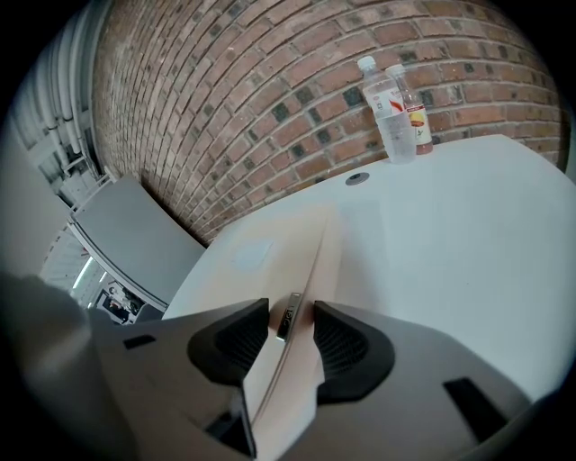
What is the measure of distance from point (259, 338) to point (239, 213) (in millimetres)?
632

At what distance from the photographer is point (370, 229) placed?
0.183 metres

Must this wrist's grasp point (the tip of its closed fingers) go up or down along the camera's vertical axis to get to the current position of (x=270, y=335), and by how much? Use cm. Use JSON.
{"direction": "down", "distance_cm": 3.4}

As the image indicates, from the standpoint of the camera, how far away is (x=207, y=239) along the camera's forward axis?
0.997 meters

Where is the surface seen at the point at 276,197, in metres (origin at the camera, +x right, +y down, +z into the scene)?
(-0.054, -0.141, 0.516)

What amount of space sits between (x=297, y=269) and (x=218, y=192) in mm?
618

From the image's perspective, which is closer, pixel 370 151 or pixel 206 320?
pixel 206 320

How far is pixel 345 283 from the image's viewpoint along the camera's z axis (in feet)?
0.504

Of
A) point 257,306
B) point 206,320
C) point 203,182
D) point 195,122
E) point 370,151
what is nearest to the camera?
point 206,320

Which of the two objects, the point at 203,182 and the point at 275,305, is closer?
the point at 275,305

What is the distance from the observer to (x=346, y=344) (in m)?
0.064

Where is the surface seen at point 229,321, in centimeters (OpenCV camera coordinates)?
(-3.5, 5.0, 6.6)

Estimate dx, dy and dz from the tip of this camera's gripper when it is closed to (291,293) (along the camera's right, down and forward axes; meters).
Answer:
(0.007, 0.001, 0.009)

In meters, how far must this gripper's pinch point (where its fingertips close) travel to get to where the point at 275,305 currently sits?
0.015

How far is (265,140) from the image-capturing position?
36.4cm

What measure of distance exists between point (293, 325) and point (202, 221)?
944 millimetres

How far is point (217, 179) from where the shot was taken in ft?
1.734

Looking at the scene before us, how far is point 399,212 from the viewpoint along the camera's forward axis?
0.168 meters

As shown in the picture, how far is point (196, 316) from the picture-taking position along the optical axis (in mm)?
64

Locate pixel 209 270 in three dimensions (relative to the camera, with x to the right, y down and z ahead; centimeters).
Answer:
(-29.8, 13.5, 44.6)

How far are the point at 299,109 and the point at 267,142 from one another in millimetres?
135

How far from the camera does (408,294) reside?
0.334ft

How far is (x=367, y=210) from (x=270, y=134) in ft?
1.135

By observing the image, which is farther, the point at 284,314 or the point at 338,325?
the point at 284,314

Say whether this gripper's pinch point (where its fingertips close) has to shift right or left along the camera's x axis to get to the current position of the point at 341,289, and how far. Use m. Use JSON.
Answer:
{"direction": "right", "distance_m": 0.068}

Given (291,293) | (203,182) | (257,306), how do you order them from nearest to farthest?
(257,306), (291,293), (203,182)

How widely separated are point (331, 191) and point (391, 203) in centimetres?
16.0
